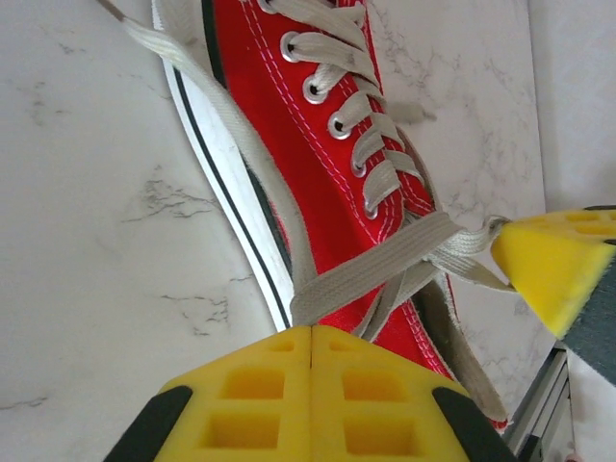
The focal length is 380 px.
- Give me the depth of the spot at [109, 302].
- 4.6 inches
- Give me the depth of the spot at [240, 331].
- 5.9 inches
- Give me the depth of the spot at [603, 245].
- 4.3 inches
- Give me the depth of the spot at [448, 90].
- 12.0 inches
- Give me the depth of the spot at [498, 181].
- 15.2 inches
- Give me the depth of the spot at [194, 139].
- 5.2 inches
